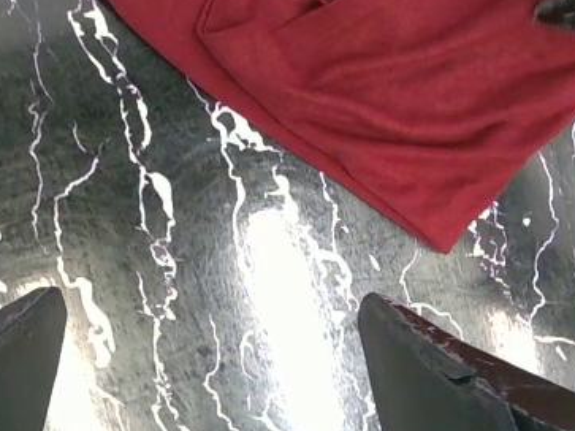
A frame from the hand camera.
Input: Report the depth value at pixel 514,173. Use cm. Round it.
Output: approx. 38 cm
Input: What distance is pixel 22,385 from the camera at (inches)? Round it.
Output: approx. 5 in
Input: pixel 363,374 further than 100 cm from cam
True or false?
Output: false
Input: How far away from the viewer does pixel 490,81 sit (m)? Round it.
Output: approx. 0.37 m
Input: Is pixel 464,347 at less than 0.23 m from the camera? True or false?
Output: true
